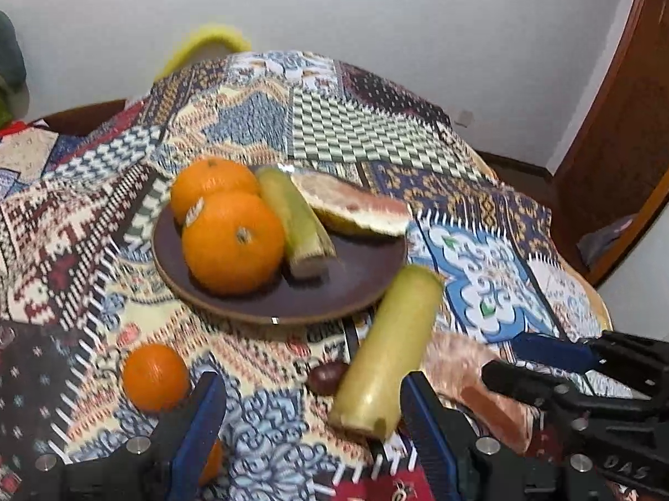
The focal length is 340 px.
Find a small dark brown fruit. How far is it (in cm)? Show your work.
Pixel: (328, 376)
Edge pixels: (316, 394), (333, 361)
Size in the image = √((333 - 316)² + (394 - 361)²) = 37 px
True size ≈ 2.2 cm
Depth = focal length × true size / size in the image = 340 × 2.2 / 37 = 20.2 cm
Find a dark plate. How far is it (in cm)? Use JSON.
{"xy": [359, 278], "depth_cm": 24.0}
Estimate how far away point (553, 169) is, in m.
1.785
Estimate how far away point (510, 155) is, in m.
1.767
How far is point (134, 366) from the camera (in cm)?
15.1
